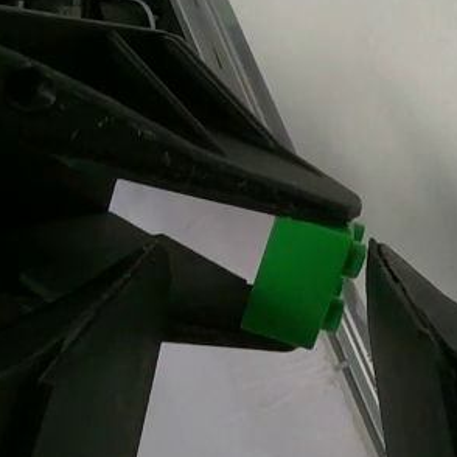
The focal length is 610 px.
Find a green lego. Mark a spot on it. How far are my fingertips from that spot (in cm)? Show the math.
Where the fingertips would meet: pixel (266, 255), depth ≈ 14.9 cm
Green lego: pixel (308, 260), depth ≈ 14.6 cm
Forward = object depth - fingertip depth = 14.6 - 14.9 = -0.3 cm
Right of the fingertips ≈ 1.0 cm
Down from the fingertips ≈ 0.1 cm
Total distance = √(forward² + right² + down²) = √((-0.3)² + 1.0² + 0.1²) = 1.0 cm
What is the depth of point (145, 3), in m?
0.505
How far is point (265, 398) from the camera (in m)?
0.459
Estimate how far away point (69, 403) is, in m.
0.082
